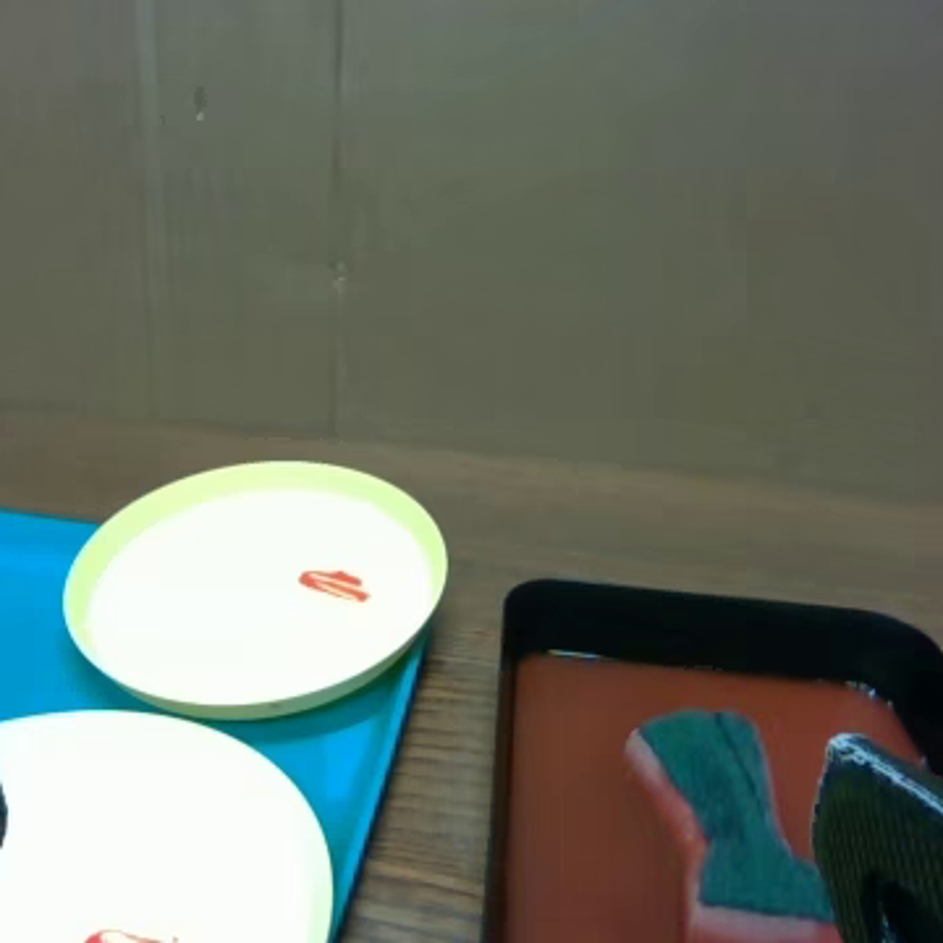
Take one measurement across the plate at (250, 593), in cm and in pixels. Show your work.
Actual size ≈ 17.9 cm
Opposite edges: (66, 590), (438, 590)
Size in pixels = 438 - 66 = 372 px
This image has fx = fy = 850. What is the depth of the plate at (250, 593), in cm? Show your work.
Depth = focal length * actual size / size in pixels = 850 * 17.9 / 372 = 40.9 cm
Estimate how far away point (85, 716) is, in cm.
33.3
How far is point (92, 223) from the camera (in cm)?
62.7
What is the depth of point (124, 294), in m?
0.64
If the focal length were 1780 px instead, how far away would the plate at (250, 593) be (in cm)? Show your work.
Depth = focal length * actual size / size in pixels = 1780 * 17.9 / 372 = 85.7 cm
